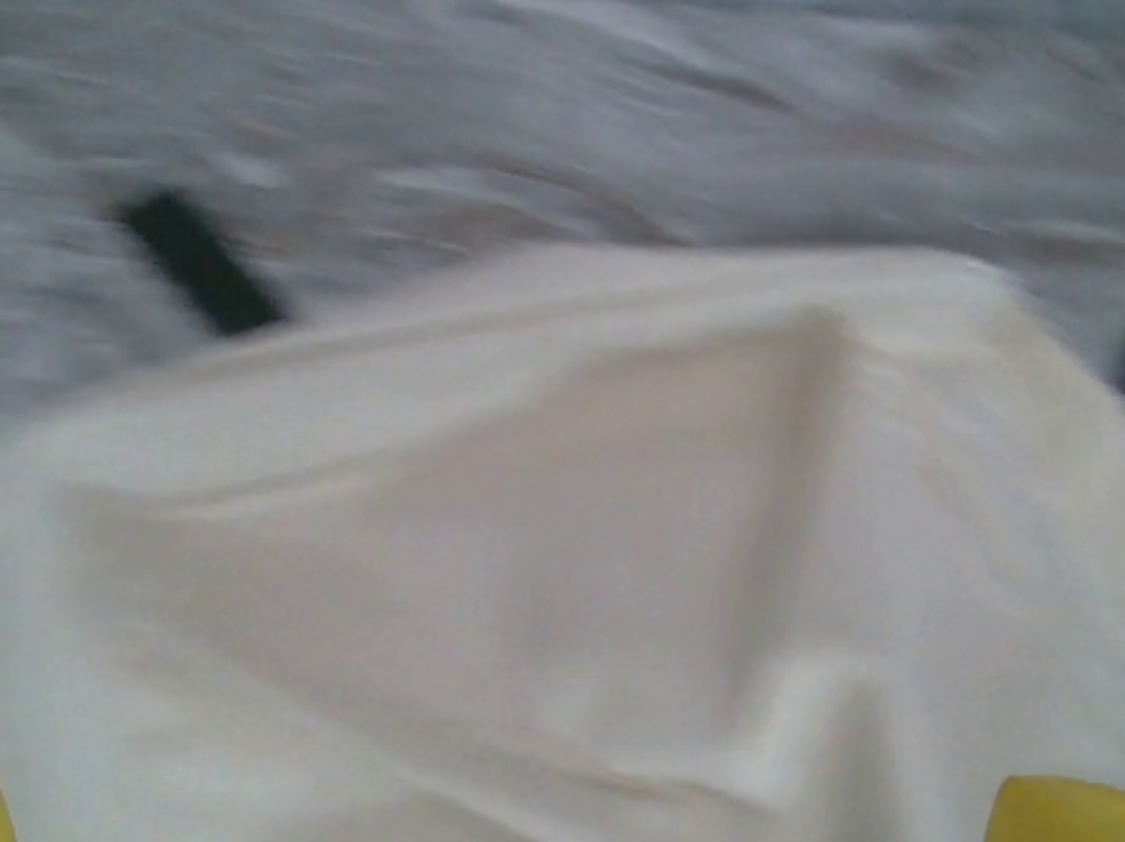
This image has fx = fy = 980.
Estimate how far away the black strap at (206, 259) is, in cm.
34.7
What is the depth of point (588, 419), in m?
0.278
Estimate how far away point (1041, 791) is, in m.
0.085
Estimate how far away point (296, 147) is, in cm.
35.8
